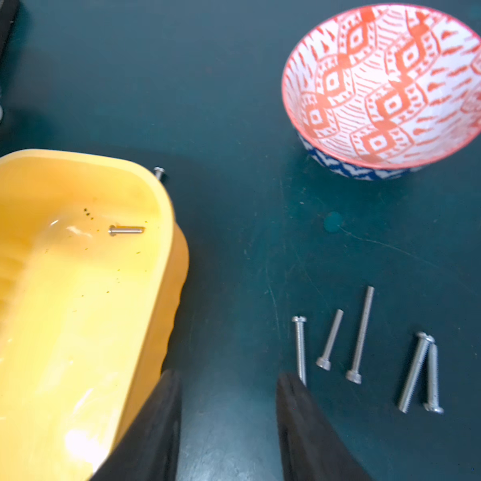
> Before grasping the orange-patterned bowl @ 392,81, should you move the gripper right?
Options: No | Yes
Yes
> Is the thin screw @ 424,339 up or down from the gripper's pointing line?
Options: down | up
down
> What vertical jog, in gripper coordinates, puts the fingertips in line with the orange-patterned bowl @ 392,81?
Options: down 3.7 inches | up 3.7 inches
up 3.7 inches
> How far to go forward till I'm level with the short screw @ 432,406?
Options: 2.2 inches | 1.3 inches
1.3 inches
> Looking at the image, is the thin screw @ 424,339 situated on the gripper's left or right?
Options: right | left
right
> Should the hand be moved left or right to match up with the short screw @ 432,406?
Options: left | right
right
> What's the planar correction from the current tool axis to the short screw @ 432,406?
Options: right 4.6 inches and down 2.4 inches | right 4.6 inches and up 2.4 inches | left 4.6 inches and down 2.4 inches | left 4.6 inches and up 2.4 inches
right 4.6 inches and down 2.4 inches
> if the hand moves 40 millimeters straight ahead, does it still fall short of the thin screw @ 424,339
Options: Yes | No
Yes
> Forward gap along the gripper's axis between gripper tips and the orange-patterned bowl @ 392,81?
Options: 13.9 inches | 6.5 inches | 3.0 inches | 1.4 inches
6.5 inches
